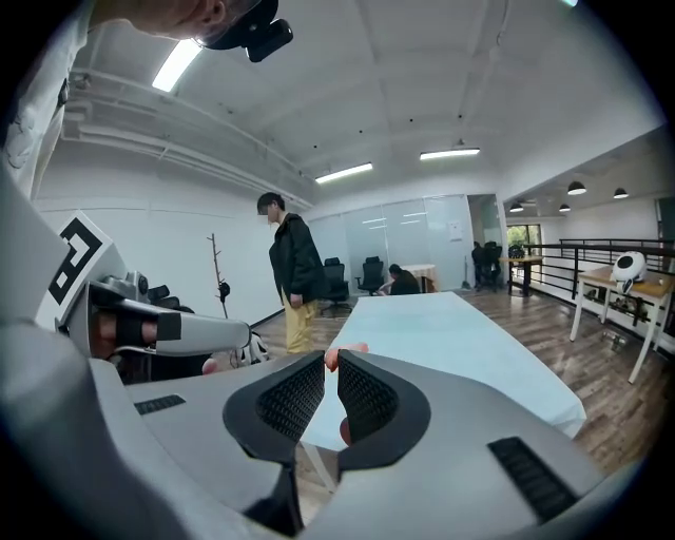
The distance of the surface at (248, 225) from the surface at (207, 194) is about 3 feet.
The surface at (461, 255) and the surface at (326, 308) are 11 feet apart.
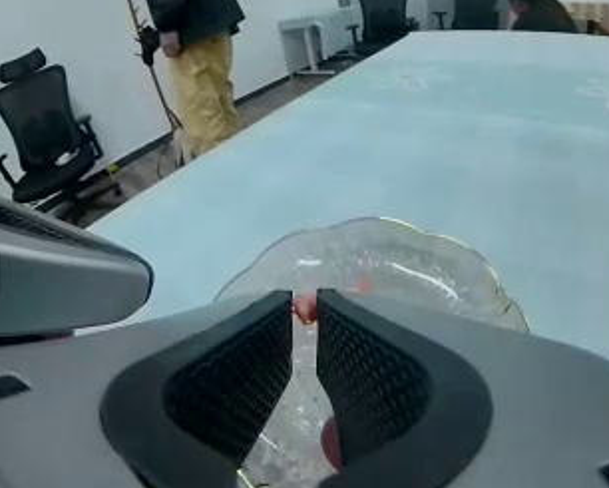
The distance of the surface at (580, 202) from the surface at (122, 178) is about 8 feet.
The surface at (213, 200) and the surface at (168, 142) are 8 feet apart.
